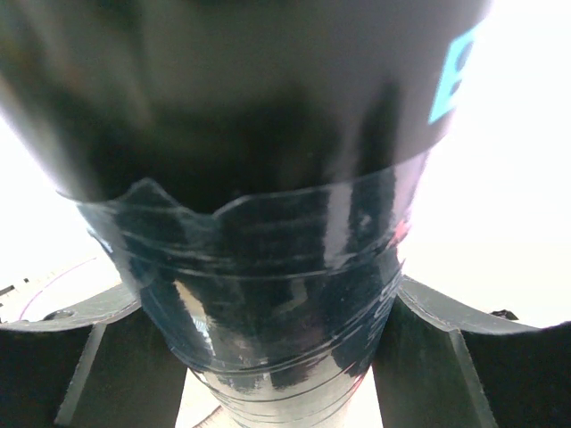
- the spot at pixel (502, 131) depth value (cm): 64
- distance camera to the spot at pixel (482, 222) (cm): 74
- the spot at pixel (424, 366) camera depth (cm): 8
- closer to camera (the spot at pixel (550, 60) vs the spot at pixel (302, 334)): spot at pixel (302, 334)
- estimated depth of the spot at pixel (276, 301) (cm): 7
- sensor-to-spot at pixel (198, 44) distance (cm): 4
